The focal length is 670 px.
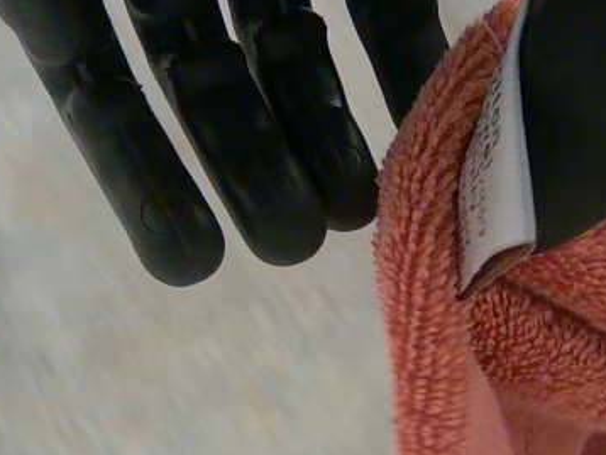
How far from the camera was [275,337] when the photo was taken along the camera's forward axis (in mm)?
592

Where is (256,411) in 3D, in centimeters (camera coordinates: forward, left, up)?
(58.2, 4.0, -16.3)

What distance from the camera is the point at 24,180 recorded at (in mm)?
612

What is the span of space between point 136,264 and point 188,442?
0.533 ft

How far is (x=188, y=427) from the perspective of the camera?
1.901 ft

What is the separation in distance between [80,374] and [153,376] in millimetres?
62

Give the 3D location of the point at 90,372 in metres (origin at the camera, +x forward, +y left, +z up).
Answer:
(0.586, 0.183, -0.127)

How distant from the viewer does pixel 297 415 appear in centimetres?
58.1

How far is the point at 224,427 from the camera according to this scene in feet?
1.902

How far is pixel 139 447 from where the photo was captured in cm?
57.7

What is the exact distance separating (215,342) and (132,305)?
0.080 meters

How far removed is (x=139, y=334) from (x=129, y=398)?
5.6 centimetres

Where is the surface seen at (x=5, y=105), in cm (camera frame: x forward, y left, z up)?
(62.3, 26.4, 10.8)

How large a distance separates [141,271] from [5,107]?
7.56 inches

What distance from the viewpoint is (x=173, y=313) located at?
59.5 centimetres

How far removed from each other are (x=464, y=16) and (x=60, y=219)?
421 mm

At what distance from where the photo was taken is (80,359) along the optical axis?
58.8cm

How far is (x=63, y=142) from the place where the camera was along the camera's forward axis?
2.027ft
